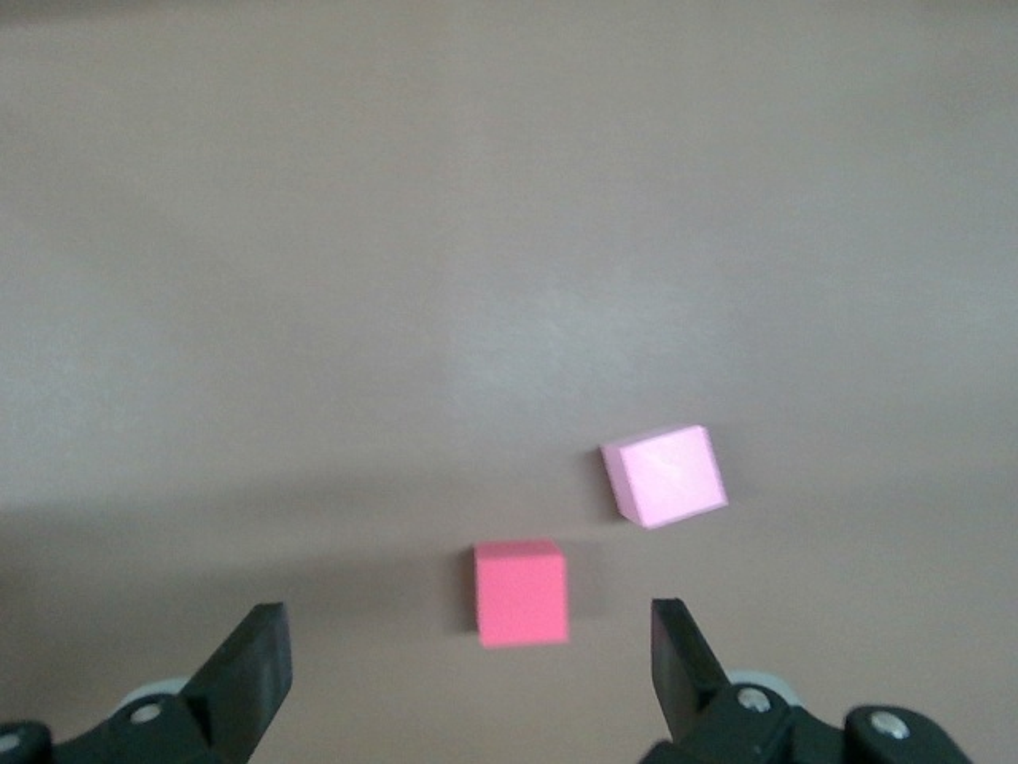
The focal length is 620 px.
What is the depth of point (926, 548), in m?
0.51
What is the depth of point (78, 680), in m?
0.45
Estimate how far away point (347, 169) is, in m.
0.48
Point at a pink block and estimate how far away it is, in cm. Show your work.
Position in the image: (520, 573)
Edges: (478, 595), (565, 591)
Apparent span = √((565 − 478)² + (595 − 591)²) = 87 px
True span ≈ 6.0 cm
Depth = focal length × true span / apparent span = 620 × 6.0 / 87 = 42.8 cm
